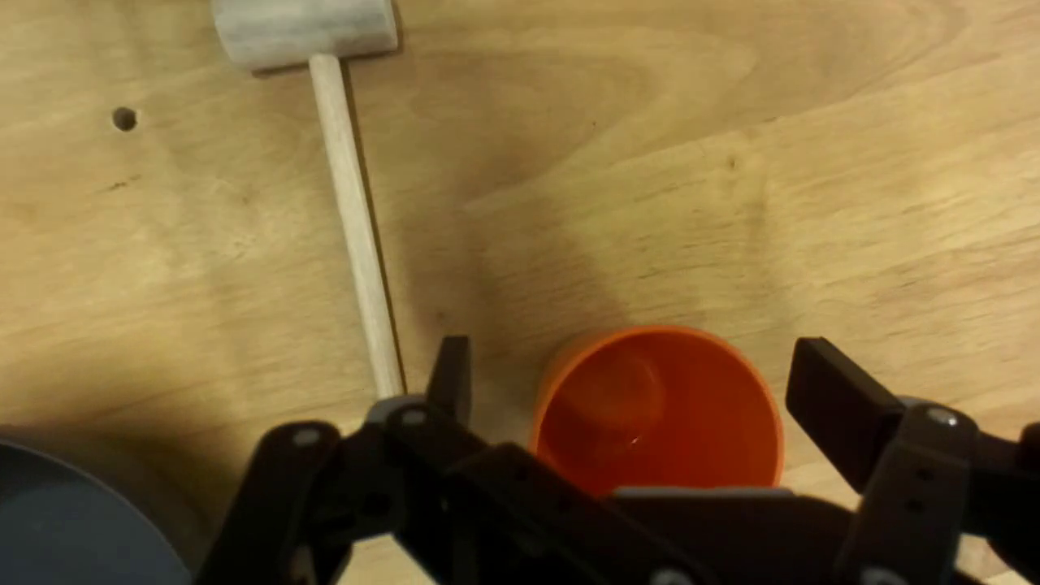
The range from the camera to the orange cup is 25.6 cm.
